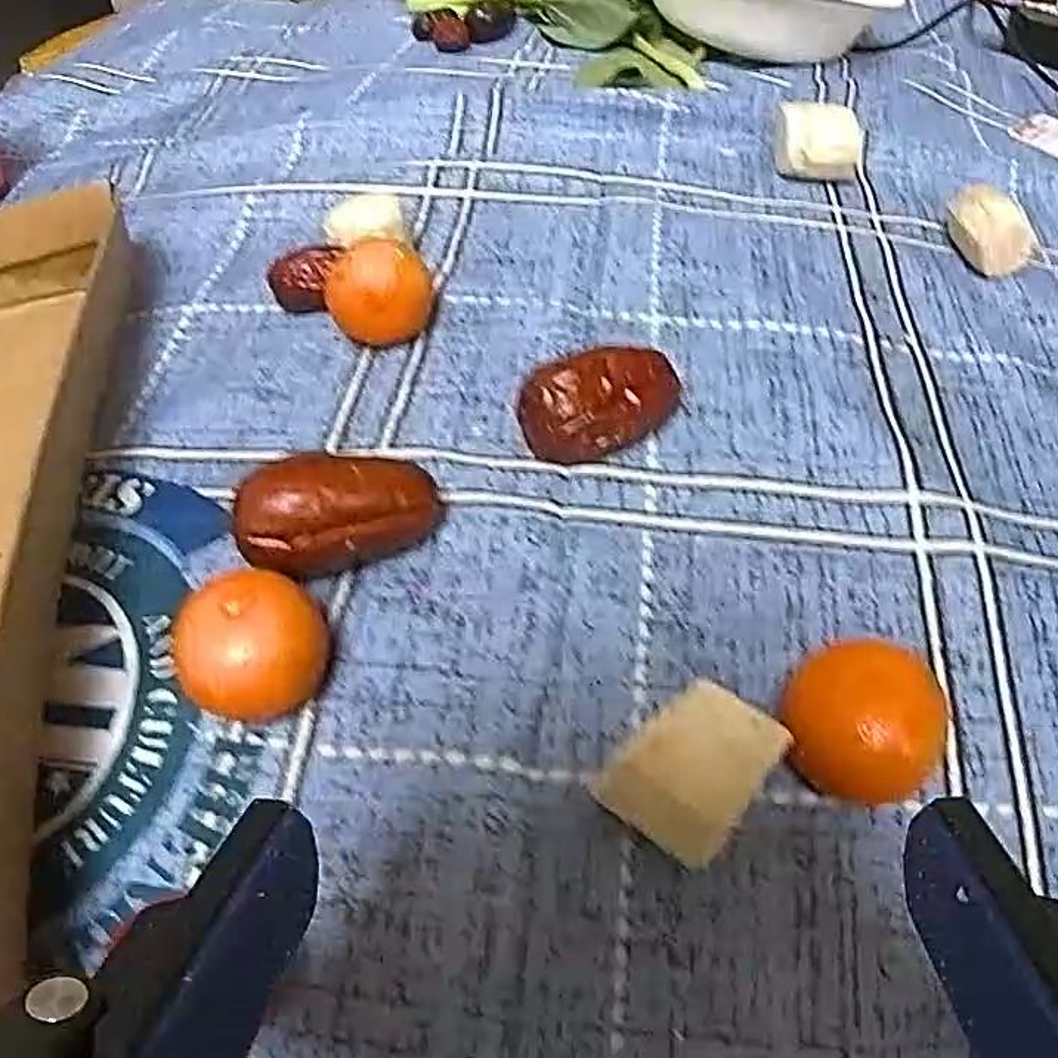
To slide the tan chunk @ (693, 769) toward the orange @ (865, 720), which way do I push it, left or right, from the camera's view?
right
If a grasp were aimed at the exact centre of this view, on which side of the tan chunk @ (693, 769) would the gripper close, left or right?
left
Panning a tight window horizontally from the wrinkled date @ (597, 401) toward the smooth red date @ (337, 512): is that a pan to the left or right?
left
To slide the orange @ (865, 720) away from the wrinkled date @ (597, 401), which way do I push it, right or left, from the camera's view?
right
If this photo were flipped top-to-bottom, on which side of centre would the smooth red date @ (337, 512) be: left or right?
left
